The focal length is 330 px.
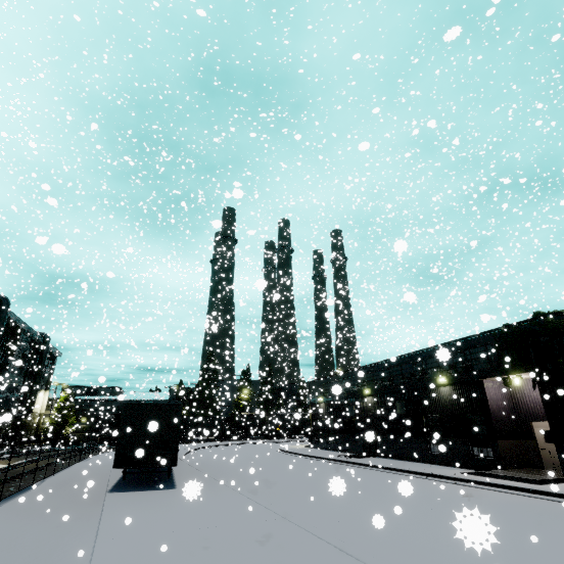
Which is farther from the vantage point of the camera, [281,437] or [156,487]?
[281,437]

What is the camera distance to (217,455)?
31731mm

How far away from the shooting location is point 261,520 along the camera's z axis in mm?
9146

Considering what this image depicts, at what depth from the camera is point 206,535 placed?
7.83m

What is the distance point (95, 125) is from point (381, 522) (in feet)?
31.6

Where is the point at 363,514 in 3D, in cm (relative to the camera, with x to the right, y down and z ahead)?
(277, 803, 1083)

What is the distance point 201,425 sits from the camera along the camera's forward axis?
60099 mm

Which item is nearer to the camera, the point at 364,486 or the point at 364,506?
the point at 364,506

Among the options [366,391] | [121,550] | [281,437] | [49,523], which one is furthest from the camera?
[281,437]

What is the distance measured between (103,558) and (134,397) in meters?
67.4

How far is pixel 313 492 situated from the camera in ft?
47.0

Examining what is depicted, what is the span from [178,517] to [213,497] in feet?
10.2

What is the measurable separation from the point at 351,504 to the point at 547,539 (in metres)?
6.03

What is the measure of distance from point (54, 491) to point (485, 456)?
77.5 ft

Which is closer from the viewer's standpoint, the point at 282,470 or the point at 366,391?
the point at 282,470

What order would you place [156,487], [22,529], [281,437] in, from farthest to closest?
[281,437] > [156,487] > [22,529]

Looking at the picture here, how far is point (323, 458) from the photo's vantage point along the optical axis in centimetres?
2770

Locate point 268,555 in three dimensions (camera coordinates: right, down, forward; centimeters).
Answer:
(-30, 587, 665)

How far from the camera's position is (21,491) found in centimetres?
1449

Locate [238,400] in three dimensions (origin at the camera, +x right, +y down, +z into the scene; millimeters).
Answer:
(-9916, 27314, 72498)

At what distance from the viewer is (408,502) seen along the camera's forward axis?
12.6 metres

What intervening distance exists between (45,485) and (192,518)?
12.3 metres

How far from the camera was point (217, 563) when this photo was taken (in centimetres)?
625
